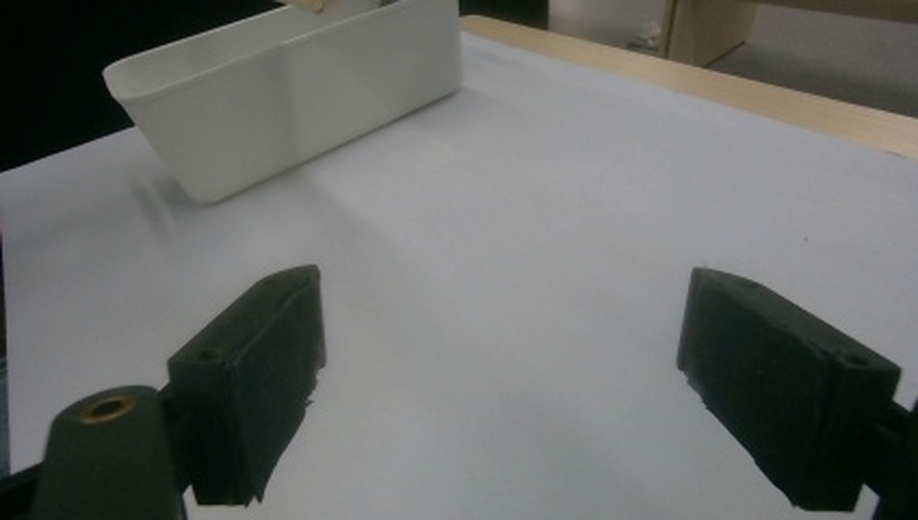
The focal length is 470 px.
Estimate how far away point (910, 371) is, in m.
0.197
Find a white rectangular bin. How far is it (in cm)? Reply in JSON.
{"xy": [254, 94], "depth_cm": 33.3}
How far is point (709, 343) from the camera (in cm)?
8.8
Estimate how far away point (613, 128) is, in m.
0.366
